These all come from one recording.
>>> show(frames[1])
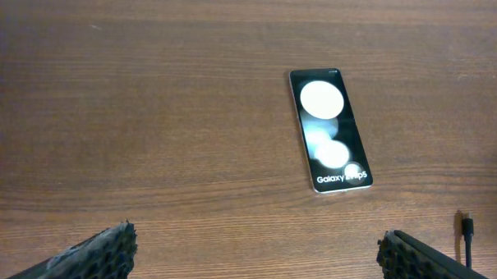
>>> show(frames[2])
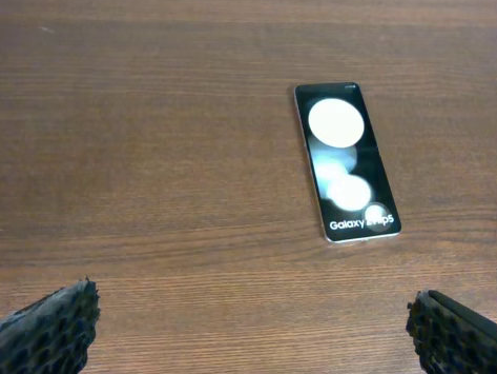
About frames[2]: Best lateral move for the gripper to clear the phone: left.
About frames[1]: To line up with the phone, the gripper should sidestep right.
